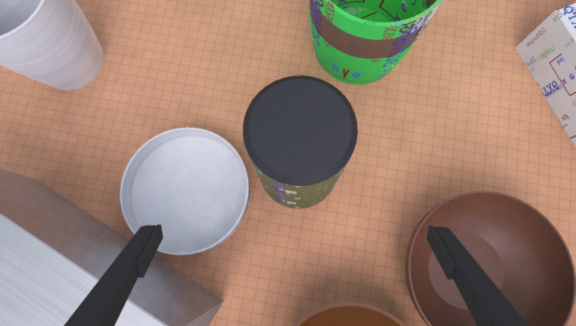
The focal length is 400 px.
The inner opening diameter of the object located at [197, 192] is 3.9 inches.
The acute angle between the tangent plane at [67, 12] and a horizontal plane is 86°.
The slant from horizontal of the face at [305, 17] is 0°.
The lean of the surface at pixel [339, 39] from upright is 2°.
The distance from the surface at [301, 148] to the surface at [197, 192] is 5.7 inches.
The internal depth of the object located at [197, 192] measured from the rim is 0.7 inches.
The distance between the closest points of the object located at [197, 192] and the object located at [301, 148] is 0.4 inches.
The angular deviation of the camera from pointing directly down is 13°.
